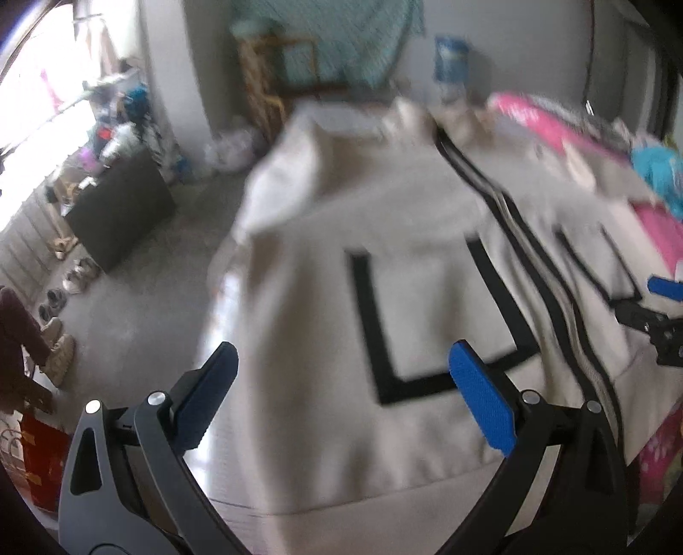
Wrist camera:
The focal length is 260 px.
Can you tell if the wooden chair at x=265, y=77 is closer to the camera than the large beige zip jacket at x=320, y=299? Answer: no
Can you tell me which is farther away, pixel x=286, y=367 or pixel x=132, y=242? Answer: pixel x=132, y=242
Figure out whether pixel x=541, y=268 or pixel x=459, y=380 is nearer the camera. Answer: pixel x=459, y=380
